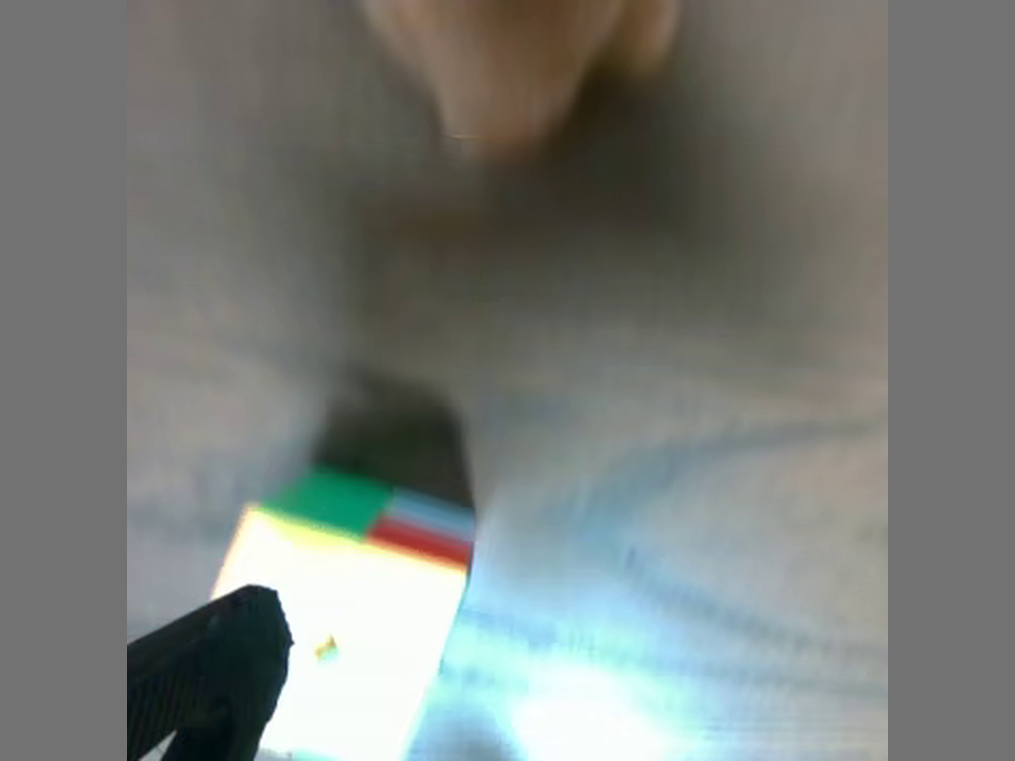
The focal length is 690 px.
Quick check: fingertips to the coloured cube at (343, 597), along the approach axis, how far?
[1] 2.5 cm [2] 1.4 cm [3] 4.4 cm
[3]
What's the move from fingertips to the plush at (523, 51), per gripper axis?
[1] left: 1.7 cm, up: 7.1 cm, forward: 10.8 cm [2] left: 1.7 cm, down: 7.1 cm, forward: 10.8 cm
[1]
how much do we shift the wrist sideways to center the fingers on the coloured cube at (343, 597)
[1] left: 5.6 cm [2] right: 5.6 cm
[1]
